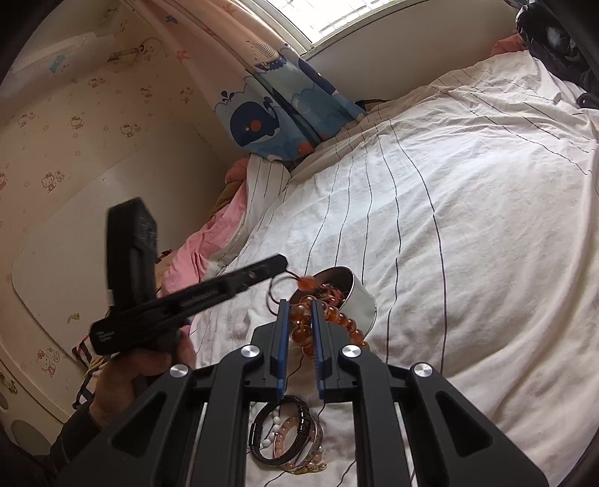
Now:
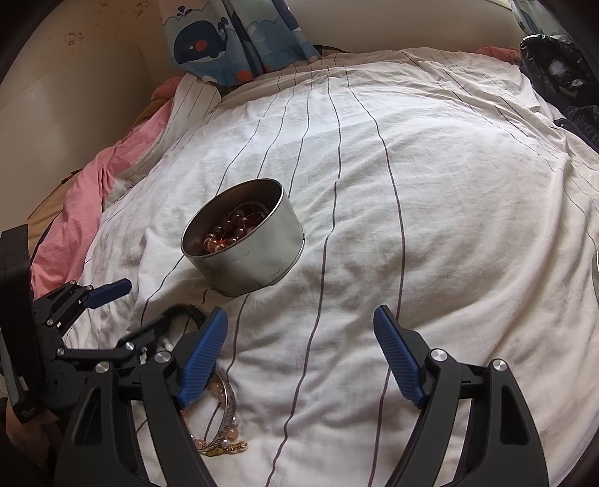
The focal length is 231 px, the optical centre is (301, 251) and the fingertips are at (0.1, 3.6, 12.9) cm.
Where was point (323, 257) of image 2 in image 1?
[387, 328]
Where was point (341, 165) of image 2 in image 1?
[401, 239]
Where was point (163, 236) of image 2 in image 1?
[264, 316]
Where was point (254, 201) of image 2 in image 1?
[334, 286]
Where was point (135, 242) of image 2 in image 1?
[239, 319]
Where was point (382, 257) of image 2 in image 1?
[429, 323]
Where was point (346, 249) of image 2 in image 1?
[404, 319]
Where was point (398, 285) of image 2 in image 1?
[442, 343]
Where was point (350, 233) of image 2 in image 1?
[407, 306]
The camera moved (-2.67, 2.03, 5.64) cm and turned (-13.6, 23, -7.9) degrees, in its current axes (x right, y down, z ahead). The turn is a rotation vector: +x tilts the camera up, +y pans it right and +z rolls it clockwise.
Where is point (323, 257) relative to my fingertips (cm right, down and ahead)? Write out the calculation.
Match in image 1: (387, 328)
Lens distortion: too large to triangulate
Depth ≈ 15.6 cm
Right of the camera = (x − centre x) × depth ÷ focal length = (323 − 301) × 15.6 ÷ 231 = 1.5 cm
Down from the camera = (y − centre y) × depth ÷ focal length = (257 − 251) × 15.6 ÷ 231 = 0.4 cm
From the fingertips = (right, down, depth) − fingertips = (1.5, 0.4, 15.6) − (0.1, 3.6, 12.9) = (1.4, -3.2, 2.7) cm
Is that point where the fingertips would close? no
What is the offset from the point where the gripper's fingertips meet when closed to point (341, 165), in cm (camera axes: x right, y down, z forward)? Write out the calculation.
Match in image 1: (401, 239)
Lens distortion: too large to triangulate
Depth ≈ 23.6 cm
Right of the camera ≈ 4.3 cm
Down from the camera ≈ -9.3 cm
From the fingertips = (right, down, depth) − fingertips = (4.3, -9.3, 23.6) − (0.1, 3.6, 12.9) = (4.2, -12.9, 10.7) cm
Is that point where the fingertips would close? no
